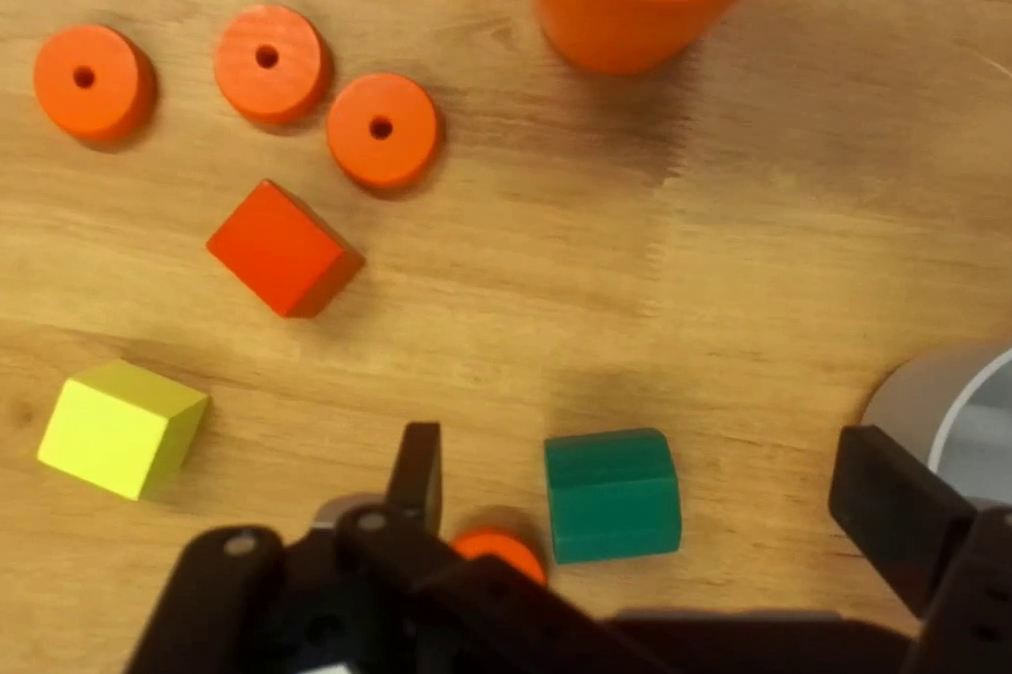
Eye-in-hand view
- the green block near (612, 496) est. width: 3.8cm
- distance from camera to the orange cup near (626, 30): 19.0cm
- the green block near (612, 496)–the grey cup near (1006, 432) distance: 14.1cm
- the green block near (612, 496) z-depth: 21.6cm
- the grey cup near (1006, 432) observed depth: 24.7cm
